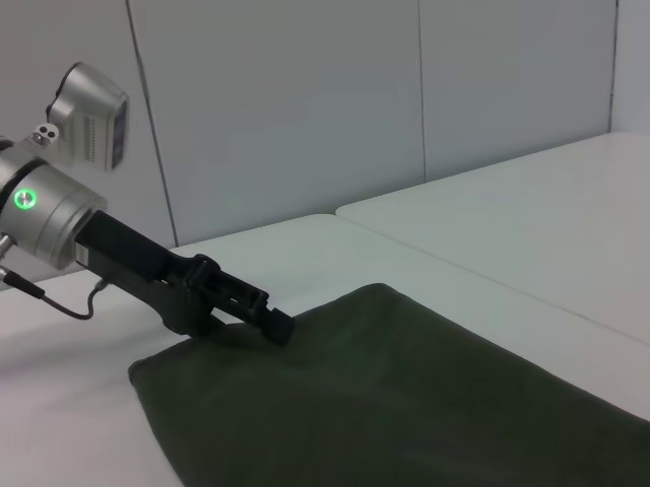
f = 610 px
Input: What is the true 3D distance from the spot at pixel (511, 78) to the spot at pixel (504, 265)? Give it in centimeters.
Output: 46.4 cm
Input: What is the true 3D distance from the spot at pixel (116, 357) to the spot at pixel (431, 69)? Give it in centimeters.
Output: 59.9 cm
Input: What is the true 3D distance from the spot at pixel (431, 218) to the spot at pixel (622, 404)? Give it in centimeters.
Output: 40.4 cm
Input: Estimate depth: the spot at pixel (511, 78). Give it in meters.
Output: 0.955 m
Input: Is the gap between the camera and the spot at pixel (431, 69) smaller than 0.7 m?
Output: nope
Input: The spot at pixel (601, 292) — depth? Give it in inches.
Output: 20.5 in
